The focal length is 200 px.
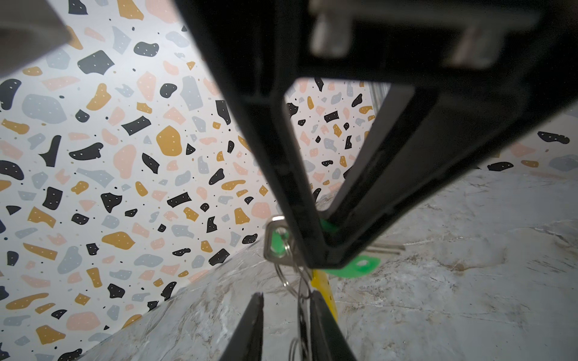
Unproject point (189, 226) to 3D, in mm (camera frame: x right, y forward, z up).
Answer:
(-259, 547, -90)

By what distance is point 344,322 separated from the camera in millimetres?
306

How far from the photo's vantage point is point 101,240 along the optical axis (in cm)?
47.6

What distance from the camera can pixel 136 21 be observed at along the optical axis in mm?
429

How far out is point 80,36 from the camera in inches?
15.80

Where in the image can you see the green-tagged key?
(277, 242)

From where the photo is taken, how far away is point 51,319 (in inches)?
18.34

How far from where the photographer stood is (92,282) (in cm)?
48.4

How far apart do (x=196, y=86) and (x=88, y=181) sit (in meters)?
0.31

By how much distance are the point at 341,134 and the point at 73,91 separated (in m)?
0.67

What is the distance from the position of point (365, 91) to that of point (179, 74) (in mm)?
556

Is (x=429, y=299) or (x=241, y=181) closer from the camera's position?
(x=429, y=299)

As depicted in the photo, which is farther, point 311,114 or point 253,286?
point 311,114

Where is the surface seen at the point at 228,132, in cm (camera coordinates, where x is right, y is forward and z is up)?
(-15.2, 54.1, 14.5)

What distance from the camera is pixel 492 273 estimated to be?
28.1cm

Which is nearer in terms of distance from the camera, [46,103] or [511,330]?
[511,330]

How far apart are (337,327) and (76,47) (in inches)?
24.75

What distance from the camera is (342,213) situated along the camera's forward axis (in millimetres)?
72
